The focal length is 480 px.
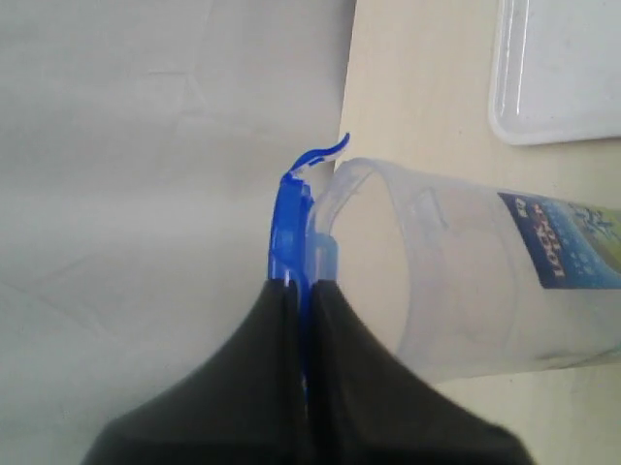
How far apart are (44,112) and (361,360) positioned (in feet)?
1.604

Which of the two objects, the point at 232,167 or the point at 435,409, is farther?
the point at 232,167

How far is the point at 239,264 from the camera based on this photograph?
1.796 ft

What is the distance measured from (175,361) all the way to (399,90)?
0.371 m

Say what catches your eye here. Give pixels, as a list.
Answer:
- lid (289,228)

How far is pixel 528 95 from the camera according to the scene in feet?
1.028

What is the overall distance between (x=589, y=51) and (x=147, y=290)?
1.457ft

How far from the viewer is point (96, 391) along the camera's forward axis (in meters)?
0.498

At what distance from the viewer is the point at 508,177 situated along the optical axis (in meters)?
0.321

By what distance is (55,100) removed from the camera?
0.473m

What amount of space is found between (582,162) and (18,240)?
0.480m

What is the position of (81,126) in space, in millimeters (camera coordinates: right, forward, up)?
(-227, 483, 85)

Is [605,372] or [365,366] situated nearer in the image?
[365,366]

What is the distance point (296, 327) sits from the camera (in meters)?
0.095

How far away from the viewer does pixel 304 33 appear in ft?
1.848

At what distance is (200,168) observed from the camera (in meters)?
0.525

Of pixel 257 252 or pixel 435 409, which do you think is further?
pixel 257 252

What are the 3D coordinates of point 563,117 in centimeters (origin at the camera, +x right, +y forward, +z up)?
(15.2, 28.8, 5.6)
